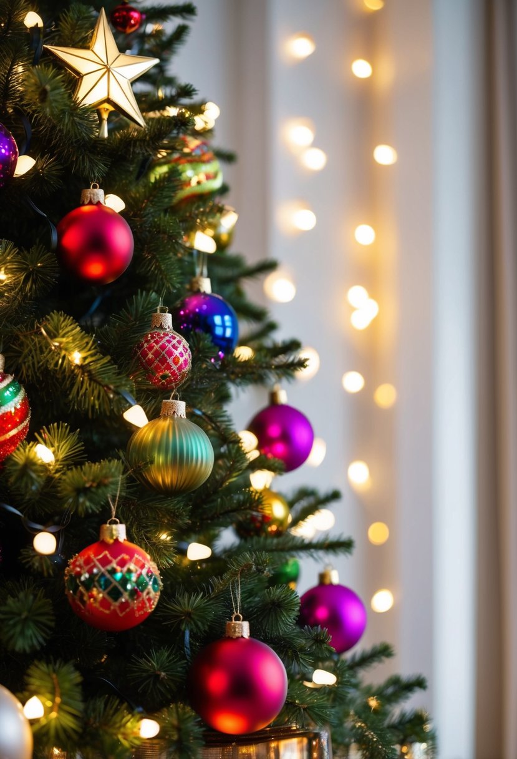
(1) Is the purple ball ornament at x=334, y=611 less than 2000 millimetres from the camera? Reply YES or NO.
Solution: YES
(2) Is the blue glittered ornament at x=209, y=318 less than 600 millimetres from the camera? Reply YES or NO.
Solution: NO
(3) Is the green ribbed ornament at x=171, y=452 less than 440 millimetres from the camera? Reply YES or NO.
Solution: NO
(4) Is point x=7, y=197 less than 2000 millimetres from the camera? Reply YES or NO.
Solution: YES
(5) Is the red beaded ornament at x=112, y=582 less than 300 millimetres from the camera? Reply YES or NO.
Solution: NO
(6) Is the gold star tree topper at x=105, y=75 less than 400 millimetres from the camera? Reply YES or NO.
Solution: NO
